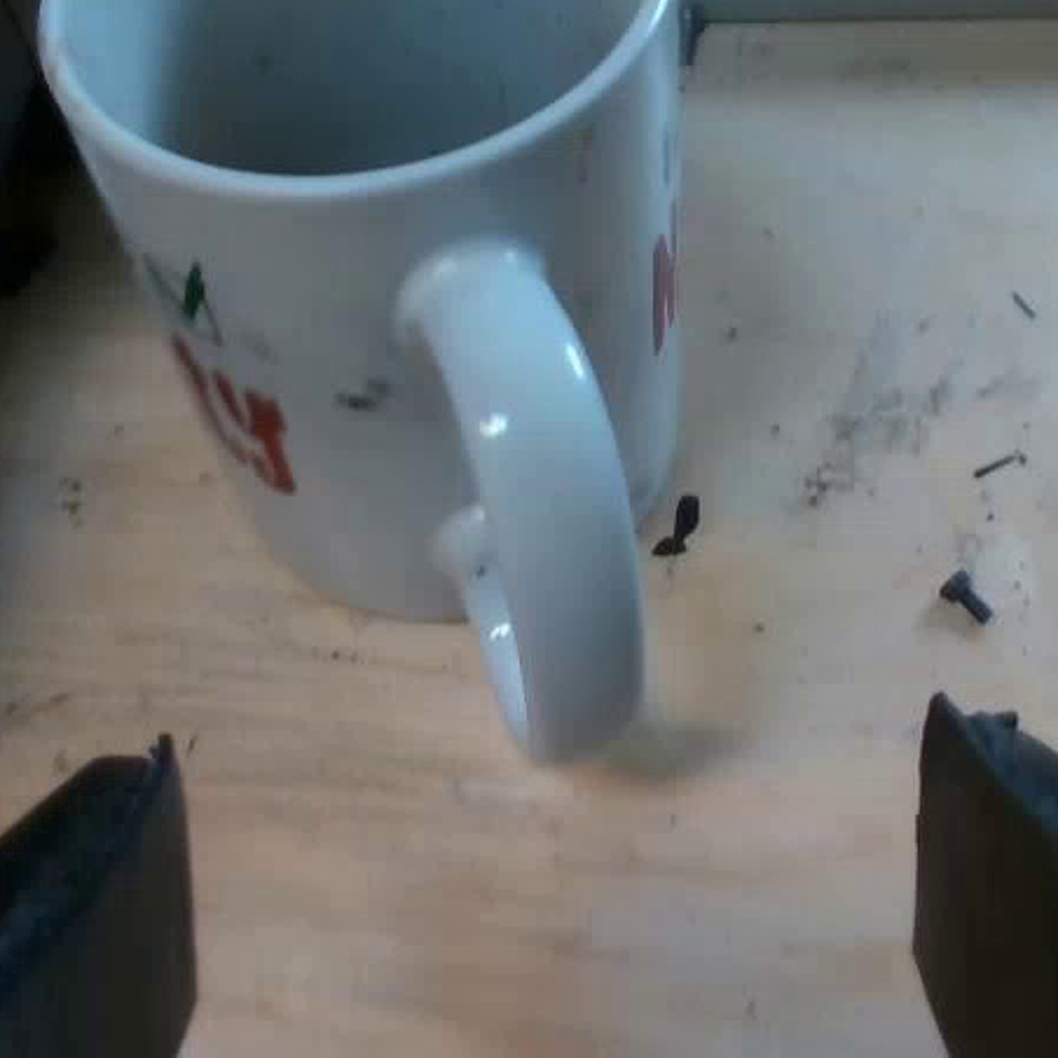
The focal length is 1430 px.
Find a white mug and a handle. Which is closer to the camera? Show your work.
White mug: at (466, 108), depth ≈ 23.8 cm
Handle: at (541, 555), depth ≈ 16.6 cm
Comparison: 16.6 < 23.8
Closer: handle
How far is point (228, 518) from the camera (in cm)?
25.9
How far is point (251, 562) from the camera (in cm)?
25.3
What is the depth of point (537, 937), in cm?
21.0
